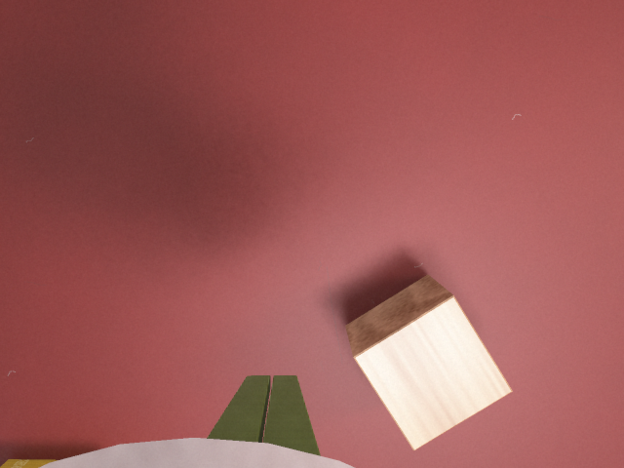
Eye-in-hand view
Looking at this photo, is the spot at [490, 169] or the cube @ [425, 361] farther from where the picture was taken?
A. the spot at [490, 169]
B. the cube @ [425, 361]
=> A. the spot at [490, 169]
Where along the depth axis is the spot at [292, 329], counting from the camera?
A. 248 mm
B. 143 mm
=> A. 248 mm
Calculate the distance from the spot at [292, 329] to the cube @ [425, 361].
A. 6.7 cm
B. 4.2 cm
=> A. 6.7 cm
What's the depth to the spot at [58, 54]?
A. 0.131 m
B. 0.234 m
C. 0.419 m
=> B. 0.234 m
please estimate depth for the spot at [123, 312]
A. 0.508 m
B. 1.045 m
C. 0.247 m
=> C. 0.247 m
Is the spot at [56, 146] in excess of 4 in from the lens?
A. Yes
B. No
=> A. Yes
